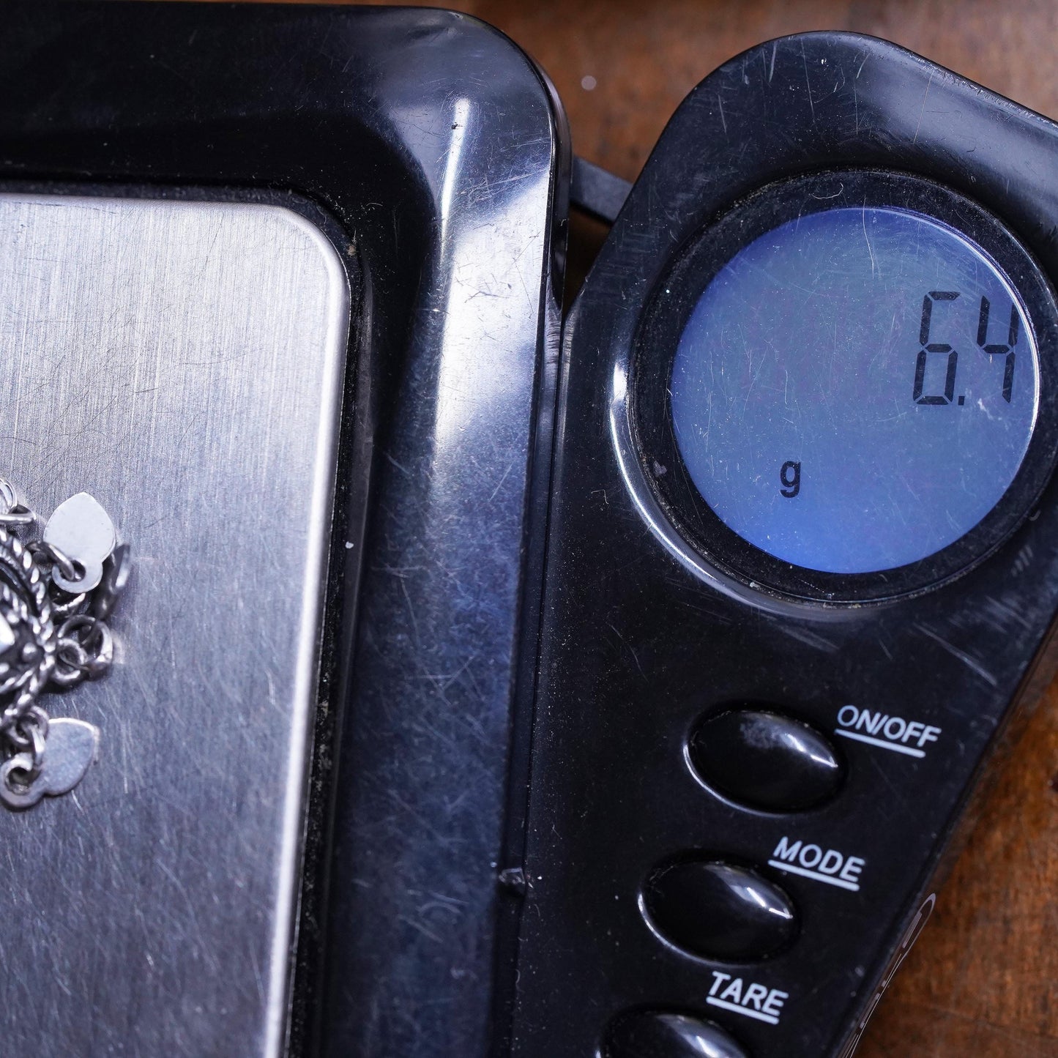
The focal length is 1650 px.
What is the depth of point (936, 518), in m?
0.122
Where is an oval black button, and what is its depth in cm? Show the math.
Pixel: (718, 910)
Endpoints: (643, 889), (796, 930)
Apparent size = sqrt((796 - 643)**2 + (930 - 889)**2) = 158 px
Actual size ~ 1.2 cm
Depth = focal length * actual size / apparent size = 1650 * 1.2 / 158 = 12.5 cm
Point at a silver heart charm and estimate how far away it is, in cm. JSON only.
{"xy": [80, 539], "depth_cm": 12.7}
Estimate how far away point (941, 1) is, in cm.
15.4
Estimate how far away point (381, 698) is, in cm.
12.7
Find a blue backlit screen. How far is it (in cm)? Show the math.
Pixel: (855, 389)
Endpoints: (718, 515), (991, 261)
Apparent size = sqrt((991 - 718)**2 + (515 - 261)**2) = 373 px
Actual size ~ 2.8 cm
Depth = focal length * actual size / apparent size = 1650 * 2.8 / 373 = 12.4 cm
